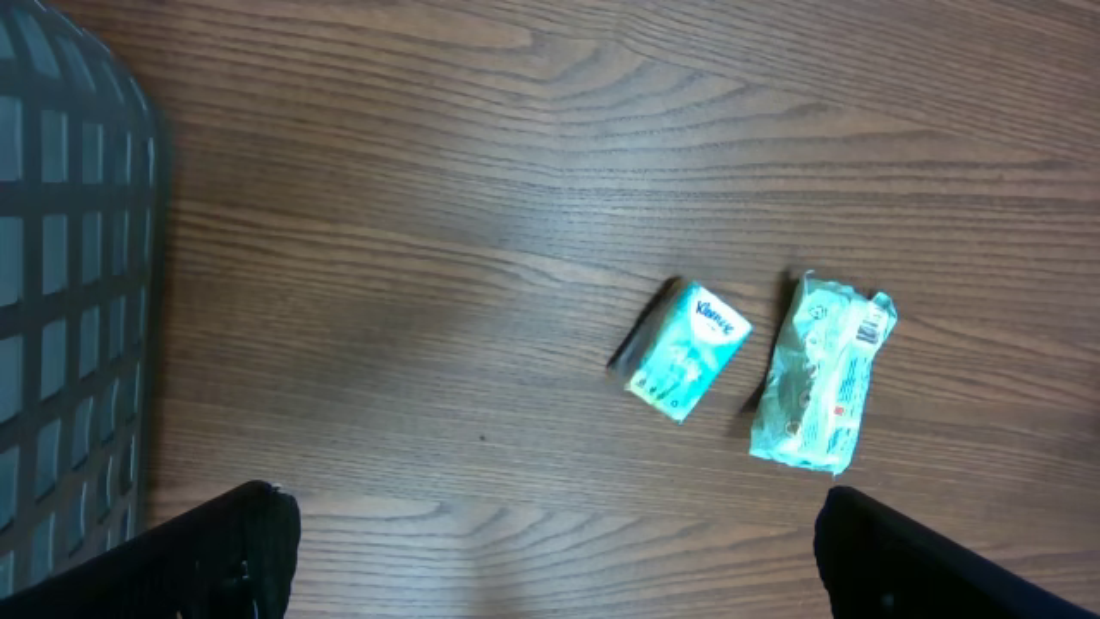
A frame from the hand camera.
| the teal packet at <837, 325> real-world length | 11.5 centimeters |
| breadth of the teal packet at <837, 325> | 6.1 centimeters |
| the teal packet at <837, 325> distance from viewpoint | 34.3 centimeters |
